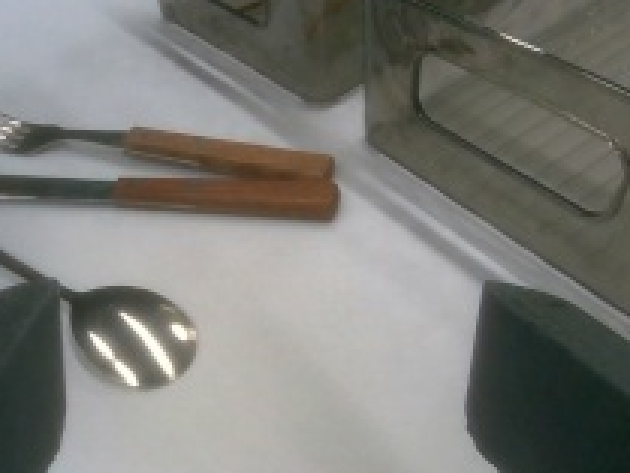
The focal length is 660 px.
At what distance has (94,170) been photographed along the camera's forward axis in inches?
11.95

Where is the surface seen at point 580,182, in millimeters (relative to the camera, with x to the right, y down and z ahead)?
(102, -21, 277)

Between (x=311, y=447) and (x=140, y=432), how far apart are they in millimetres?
57

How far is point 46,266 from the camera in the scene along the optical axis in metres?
0.262

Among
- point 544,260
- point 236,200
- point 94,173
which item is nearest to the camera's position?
point 544,260

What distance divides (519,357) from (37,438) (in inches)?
2.56

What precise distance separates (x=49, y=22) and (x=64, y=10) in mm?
15

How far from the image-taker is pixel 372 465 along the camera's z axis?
0.658ft

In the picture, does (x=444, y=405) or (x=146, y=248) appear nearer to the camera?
(x=444, y=405)

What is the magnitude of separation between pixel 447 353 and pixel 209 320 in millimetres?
84

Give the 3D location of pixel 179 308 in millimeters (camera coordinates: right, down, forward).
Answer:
(-52, 28, 244)

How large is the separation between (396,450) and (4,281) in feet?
0.557

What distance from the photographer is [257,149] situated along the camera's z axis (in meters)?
0.290

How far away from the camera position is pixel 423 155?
0.275m

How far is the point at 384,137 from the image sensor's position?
0.949 feet

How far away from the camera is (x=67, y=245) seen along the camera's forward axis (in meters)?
0.270

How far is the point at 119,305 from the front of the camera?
0.799ft

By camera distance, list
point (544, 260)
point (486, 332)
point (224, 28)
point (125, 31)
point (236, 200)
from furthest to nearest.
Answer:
1. point (125, 31)
2. point (224, 28)
3. point (236, 200)
4. point (544, 260)
5. point (486, 332)

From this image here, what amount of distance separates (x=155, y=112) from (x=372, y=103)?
116 millimetres

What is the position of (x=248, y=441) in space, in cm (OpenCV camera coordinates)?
(-2.1, 6.6, 20.6)

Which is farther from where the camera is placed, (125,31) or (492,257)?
(125,31)

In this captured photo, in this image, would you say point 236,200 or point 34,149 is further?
point 34,149

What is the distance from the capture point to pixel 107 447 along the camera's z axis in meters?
0.205
